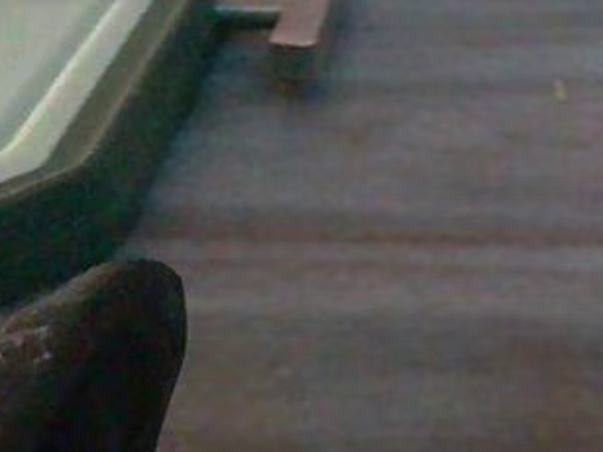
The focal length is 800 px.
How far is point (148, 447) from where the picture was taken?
0.303 feet

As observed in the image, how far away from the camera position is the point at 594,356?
0.138 metres

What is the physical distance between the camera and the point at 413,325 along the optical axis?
0.480 feet

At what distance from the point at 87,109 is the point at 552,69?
0.117 metres

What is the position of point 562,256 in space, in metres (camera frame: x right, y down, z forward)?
(0.053, 0.006, 0.157)

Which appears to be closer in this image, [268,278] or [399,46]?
[268,278]

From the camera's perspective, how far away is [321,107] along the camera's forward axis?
0.198 m

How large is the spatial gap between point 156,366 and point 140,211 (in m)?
0.083

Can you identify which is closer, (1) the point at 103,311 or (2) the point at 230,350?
(1) the point at 103,311

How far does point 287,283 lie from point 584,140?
81mm

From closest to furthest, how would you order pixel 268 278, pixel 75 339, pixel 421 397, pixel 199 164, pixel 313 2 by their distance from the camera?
pixel 75 339 → pixel 421 397 → pixel 268 278 → pixel 199 164 → pixel 313 2

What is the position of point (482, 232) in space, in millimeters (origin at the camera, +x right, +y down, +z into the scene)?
(38, 2, 163)

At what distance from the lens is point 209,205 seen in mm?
173

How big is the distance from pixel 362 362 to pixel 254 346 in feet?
0.065

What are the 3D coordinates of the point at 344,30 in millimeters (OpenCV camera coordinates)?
(13, -54, 225)

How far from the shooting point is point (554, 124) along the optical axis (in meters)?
0.189

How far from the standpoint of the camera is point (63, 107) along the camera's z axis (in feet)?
0.551

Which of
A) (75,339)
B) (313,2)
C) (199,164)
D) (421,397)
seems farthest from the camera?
(313,2)

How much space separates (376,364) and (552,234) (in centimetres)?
5.0

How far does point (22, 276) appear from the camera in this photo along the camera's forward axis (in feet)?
0.493

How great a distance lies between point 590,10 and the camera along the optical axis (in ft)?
0.750

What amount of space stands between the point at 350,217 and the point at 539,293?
0.043 meters
